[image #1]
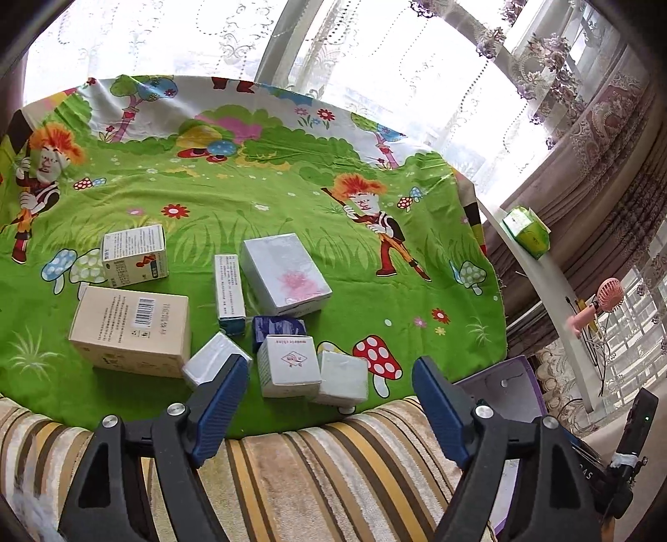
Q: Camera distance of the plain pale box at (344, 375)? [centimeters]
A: 20.9
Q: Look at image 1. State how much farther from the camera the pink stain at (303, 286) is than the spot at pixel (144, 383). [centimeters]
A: 8.7
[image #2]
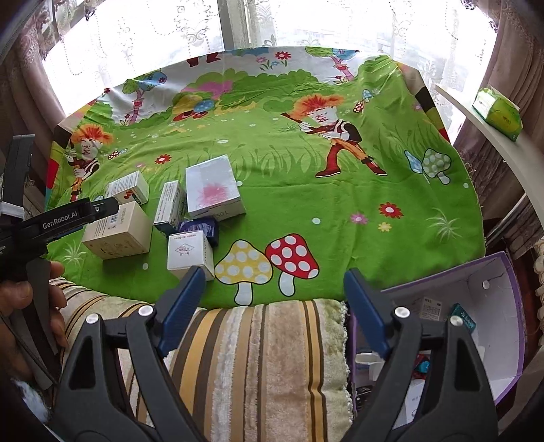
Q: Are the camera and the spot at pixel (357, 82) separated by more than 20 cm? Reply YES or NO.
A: YES.
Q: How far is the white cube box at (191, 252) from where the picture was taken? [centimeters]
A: 19.3
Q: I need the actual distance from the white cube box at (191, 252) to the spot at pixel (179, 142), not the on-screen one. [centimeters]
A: 30.1
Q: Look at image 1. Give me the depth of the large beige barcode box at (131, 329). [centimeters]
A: 14.1
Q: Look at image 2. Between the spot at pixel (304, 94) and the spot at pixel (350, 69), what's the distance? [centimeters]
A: 15.8
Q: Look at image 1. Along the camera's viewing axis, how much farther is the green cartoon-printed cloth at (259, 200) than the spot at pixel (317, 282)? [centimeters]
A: 10.6
